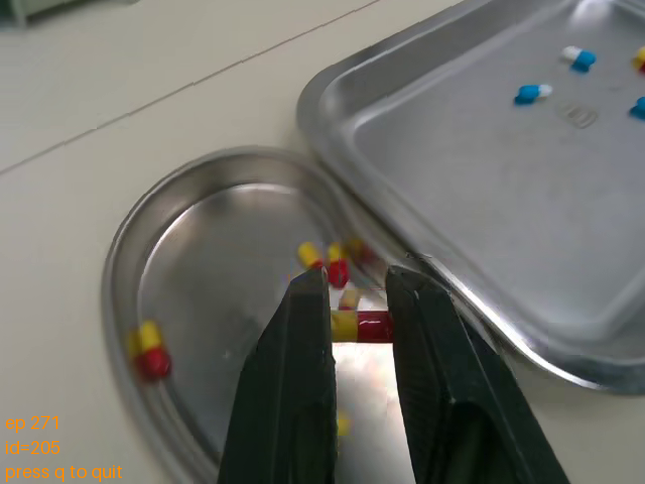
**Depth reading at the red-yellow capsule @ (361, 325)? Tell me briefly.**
Looks like 9.3 centimeters.

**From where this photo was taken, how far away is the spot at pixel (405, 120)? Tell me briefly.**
23.3 centimeters from the camera.

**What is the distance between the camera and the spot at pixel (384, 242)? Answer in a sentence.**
The depth is 17.0 centimeters.

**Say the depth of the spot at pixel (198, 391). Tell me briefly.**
Somewhere near 15.5 centimeters.

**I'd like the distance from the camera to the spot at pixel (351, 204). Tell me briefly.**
Estimated at 18.3 centimeters.

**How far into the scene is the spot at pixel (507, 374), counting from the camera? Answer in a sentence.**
The camera is 6.4 centimeters from the spot at pixel (507, 374).

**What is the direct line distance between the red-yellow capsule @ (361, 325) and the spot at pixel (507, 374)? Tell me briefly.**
3.6 centimeters

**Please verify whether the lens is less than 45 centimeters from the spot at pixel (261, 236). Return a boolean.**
True

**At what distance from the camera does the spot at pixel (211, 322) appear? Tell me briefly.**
17.2 centimeters or so.

